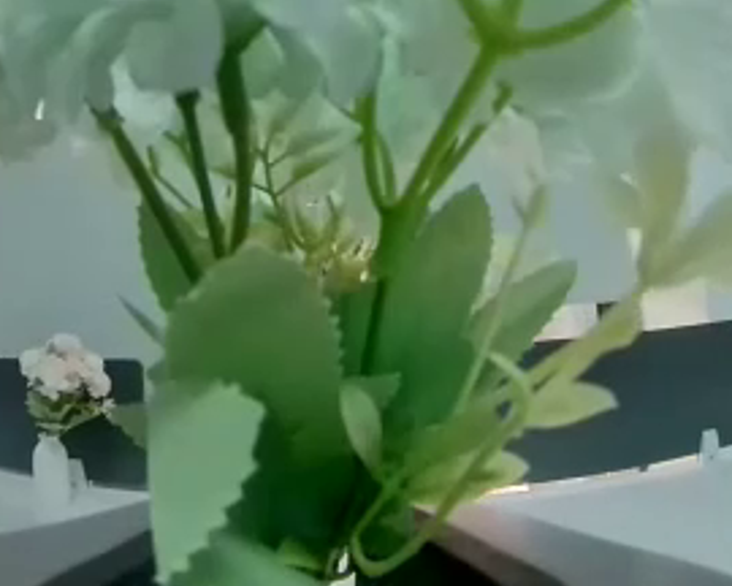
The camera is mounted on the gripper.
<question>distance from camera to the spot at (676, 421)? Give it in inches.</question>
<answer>Its depth is about 24.7 inches.</answer>
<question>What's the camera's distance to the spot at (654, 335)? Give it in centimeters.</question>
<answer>I'd estimate 64.8 centimeters.</answer>
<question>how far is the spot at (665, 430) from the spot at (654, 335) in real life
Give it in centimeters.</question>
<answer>roughly 16.7 centimeters</answer>
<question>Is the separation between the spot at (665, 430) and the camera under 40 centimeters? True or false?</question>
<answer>false</answer>
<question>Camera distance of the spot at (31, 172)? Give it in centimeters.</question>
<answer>Maybe 91.0 centimeters.</answer>
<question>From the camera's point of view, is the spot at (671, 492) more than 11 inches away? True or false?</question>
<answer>true</answer>
